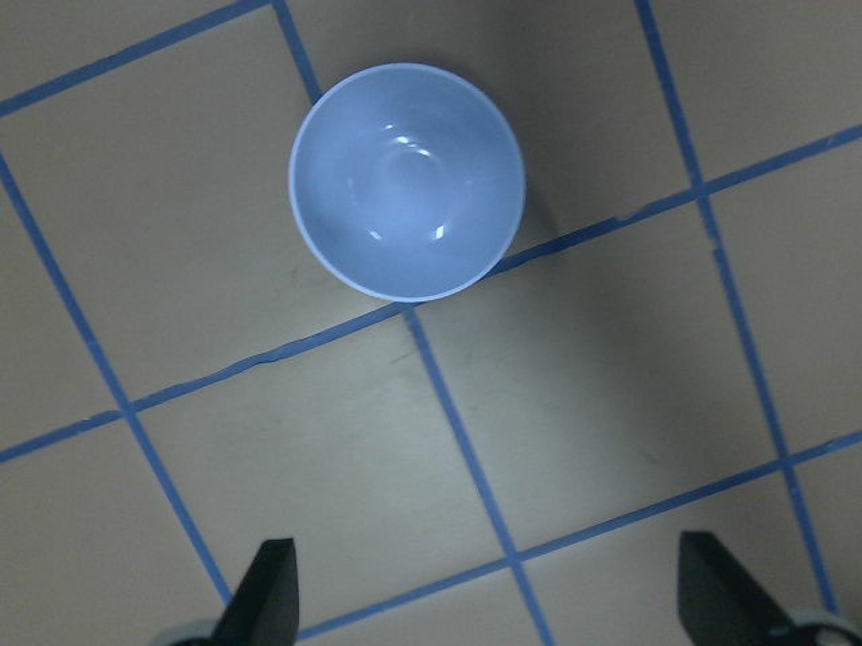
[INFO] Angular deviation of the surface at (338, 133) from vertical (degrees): 27 degrees
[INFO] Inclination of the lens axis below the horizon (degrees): 79 degrees
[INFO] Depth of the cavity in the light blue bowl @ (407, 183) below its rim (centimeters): 6.3 cm
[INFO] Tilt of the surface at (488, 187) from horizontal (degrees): 62 degrees
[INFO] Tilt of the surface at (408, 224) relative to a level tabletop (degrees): 6 degrees
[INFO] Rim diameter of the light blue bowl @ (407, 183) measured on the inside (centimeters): 14.4 cm
